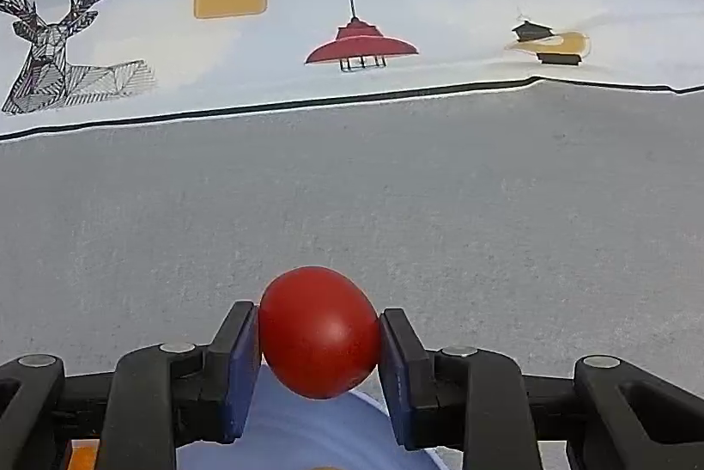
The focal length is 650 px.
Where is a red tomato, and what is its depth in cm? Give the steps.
Pixel: (318, 332)
Endpoints: (279, 275), (355, 386)
Span in the image = sqrt((355 - 279)^2 + (386 - 275)^2) = 135 px
Physical span: about 3.1 cm
Depth = focal length * physical span / span in the image = 650 * 3.1 / 135 = 14.9 cm
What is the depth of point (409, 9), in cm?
51.1
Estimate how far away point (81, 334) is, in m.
0.31
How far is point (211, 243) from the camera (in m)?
0.35
